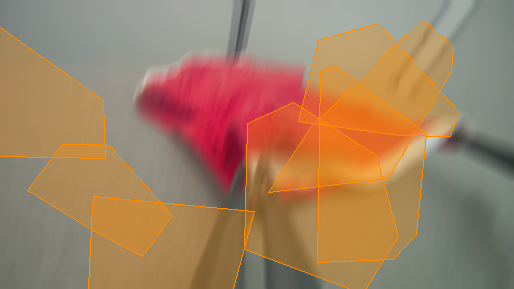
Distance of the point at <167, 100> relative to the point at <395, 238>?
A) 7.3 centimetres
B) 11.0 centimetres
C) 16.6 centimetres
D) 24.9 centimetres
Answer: D) 24.9 centimetres
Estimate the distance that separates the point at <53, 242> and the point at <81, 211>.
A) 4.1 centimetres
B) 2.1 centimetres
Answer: B) 2.1 centimetres
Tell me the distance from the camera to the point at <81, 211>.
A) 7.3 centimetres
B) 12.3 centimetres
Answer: B) 12.3 centimetres
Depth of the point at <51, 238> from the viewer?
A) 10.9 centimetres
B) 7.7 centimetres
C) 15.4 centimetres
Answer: A) 10.9 centimetres
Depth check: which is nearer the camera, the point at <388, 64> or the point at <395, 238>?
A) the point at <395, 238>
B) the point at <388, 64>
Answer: A) the point at <395, 238>
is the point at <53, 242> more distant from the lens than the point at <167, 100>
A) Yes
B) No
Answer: B) No
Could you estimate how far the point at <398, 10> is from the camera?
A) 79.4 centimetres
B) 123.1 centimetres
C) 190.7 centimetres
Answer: A) 79.4 centimetres
